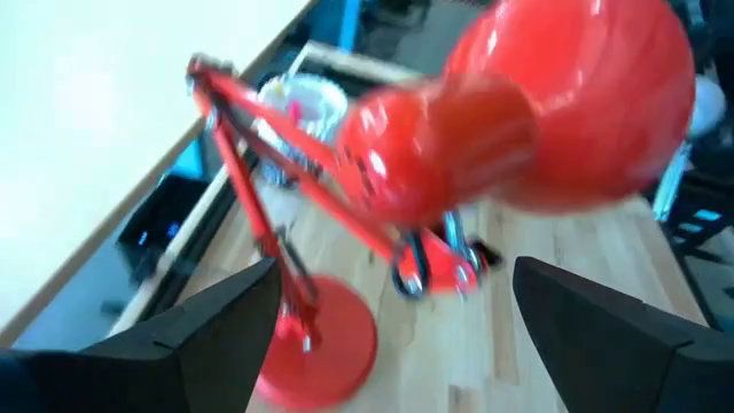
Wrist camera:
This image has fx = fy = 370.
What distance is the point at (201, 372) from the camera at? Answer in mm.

It's 64 mm away.

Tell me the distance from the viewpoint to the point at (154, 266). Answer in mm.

429 mm from the camera.

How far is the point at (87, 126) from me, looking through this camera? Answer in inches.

Maybe 23.5 in.

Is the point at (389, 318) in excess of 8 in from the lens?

Yes

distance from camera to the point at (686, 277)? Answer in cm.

About 61.8 cm from the camera.

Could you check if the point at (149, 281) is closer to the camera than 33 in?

Yes

